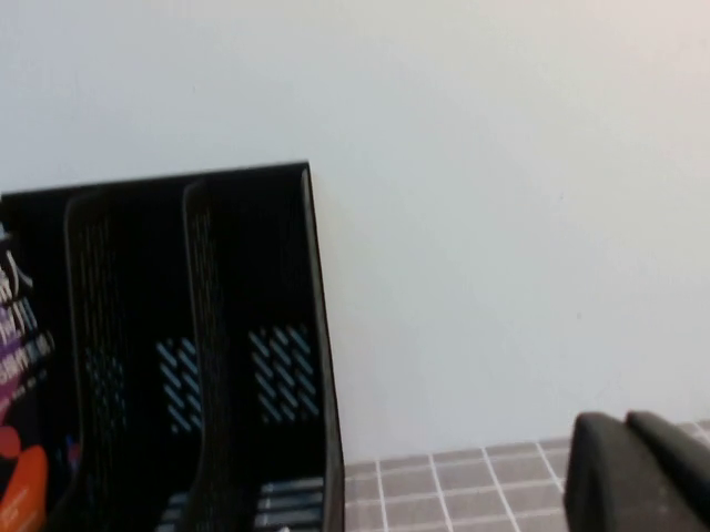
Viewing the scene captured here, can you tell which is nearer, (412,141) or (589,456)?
(589,456)

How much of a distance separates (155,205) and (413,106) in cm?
22.4

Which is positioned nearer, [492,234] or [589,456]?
[589,456]

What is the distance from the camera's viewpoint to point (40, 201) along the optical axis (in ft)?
1.74

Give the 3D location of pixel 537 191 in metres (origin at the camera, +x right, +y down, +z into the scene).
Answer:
(0.157, -0.076, 0.574)

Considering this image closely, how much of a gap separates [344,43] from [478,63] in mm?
109

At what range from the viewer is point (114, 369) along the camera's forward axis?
1.690 ft

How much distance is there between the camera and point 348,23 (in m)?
0.53

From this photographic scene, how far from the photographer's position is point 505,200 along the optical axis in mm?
575

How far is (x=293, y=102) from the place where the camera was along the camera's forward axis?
1.789 feet

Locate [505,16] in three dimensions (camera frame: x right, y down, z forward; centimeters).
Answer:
(12.1, -21.0, 53.9)

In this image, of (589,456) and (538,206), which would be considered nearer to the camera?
(589,456)

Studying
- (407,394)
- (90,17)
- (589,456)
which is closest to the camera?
(589,456)

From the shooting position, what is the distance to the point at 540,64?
0.55m

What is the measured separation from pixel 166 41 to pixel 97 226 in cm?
15.5

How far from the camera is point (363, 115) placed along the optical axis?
0.55m

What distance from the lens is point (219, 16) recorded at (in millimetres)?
527

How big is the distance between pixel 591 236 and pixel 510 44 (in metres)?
0.18

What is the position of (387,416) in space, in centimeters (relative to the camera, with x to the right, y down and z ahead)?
(3.2, 12.4, 61.6)

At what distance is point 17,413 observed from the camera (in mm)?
466

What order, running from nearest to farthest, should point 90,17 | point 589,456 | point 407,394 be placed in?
point 589,456, point 90,17, point 407,394

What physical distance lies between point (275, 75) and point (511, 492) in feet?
1.28

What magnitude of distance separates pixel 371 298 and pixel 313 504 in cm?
18.0
